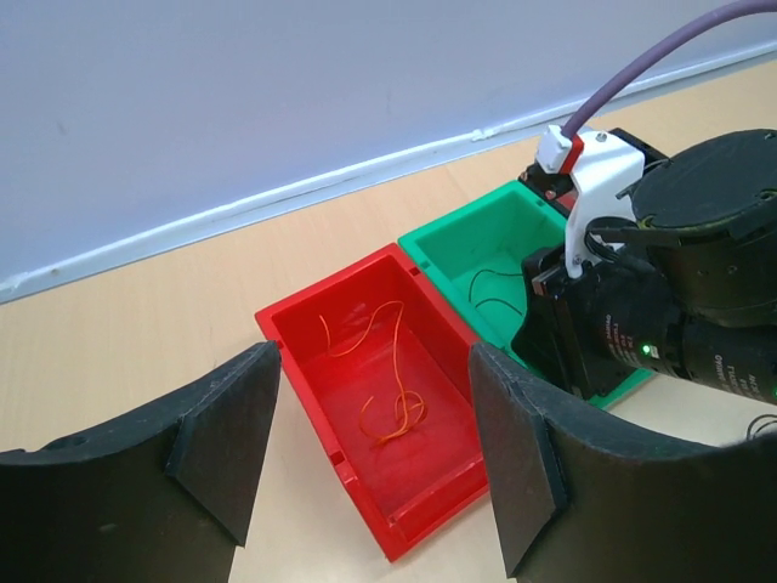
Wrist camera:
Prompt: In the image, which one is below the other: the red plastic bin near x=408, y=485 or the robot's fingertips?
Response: The red plastic bin near x=408, y=485

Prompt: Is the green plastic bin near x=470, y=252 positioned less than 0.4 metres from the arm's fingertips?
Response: Yes

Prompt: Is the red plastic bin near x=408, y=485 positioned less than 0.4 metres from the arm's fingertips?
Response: Yes

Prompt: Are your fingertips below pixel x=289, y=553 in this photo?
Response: No

